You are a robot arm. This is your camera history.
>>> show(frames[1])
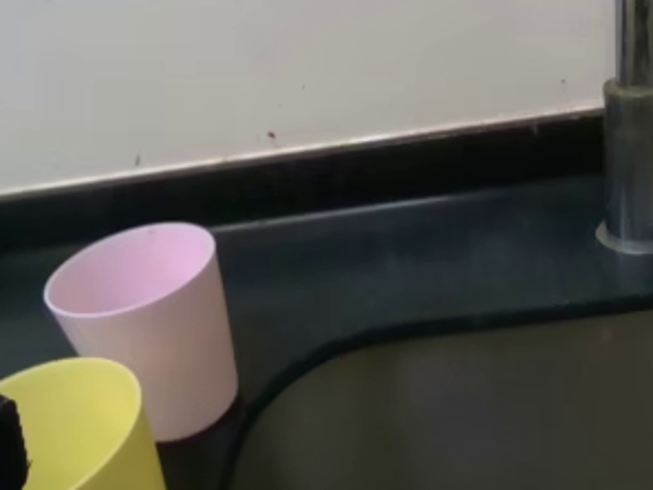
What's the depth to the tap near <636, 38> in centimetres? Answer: About 35.3 cm
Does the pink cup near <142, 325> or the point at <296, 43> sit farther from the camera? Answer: The point at <296, 43>
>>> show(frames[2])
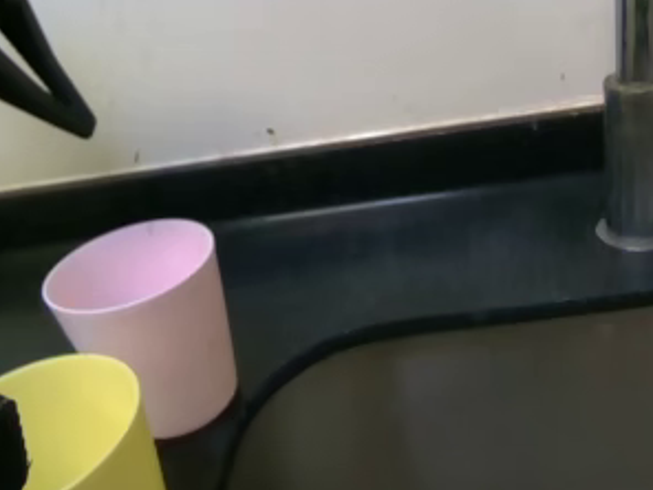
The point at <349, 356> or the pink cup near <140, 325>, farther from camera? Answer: The point at <349, 356>
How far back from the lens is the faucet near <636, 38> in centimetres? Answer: About 35.3 cm
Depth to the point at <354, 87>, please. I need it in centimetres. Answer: About 49.2 cm
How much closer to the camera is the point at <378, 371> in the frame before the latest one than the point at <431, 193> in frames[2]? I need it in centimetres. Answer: 12.9 cm
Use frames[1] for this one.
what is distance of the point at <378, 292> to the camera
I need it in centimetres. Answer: About 42.5 cm
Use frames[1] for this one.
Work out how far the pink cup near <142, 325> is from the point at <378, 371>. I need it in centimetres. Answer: About 13.1 cm
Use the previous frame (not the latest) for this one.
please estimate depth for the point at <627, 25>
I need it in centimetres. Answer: About 35.2 cm
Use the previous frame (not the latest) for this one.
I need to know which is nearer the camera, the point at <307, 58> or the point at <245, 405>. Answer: The point at <245, 405>
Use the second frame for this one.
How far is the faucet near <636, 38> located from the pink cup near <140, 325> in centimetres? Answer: About 27.7 cm
